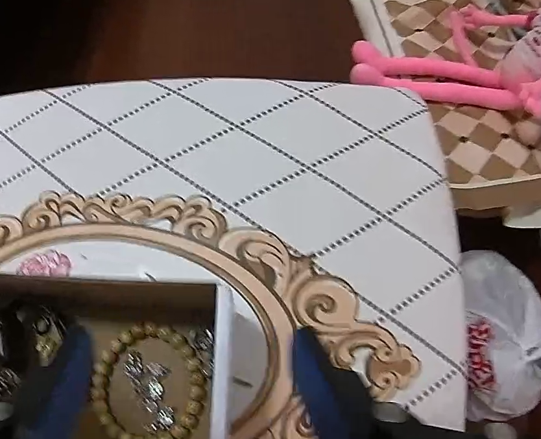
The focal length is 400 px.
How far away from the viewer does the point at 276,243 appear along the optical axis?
26.5 centimetres

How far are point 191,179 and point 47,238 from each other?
11.6 centimetres

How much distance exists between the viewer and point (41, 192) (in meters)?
0.277

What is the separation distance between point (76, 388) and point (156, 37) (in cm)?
107.2

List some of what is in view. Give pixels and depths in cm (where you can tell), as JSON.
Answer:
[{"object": "pink plush toy", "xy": [479, 63], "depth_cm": 64.0}, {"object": "wooden bead bracelet", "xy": [111, 413]}, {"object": "white plastic bag", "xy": [505, 361], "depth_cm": 48.5}]

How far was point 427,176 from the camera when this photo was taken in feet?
0.944

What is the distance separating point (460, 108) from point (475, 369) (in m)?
0.406

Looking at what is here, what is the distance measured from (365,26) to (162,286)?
683 millimetres

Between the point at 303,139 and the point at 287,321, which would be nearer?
the point at 287,321

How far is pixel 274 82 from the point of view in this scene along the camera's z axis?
319 millimetres

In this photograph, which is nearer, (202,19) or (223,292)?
(223,292)

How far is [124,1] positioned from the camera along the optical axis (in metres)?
1.054

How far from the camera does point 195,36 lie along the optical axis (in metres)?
0.980

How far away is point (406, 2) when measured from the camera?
68.1 cm

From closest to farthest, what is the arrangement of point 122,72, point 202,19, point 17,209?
1. point 17,209
2. point 122,72
3. point 202,19

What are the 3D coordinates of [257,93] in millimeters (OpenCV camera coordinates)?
(-8, -102, 315)

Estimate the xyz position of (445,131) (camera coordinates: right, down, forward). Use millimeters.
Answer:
(288, -140, 593)

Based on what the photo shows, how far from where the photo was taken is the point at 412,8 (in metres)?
0.673
